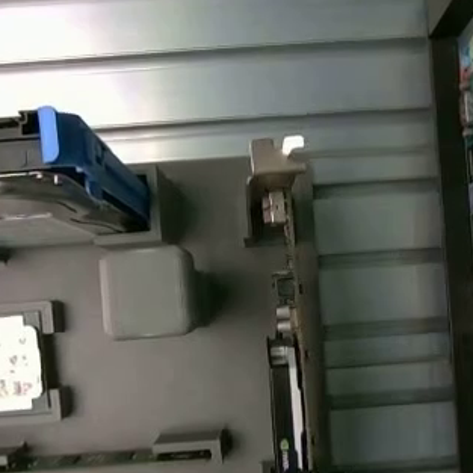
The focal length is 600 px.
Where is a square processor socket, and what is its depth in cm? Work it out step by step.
Pixel: (2, 342)
Edge pixels: (4, 305), (12, 426)
Size in the image = √((12 - 4)² + (426 - 305)²) = 121 px
Real size ≈ 6.4 cm
Depth = focal length · real size / size in the image = 600 · 6.4 / 121 = 31.7 cm
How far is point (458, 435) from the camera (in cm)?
32.3
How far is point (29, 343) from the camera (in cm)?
31.2
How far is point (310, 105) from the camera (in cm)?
33.2
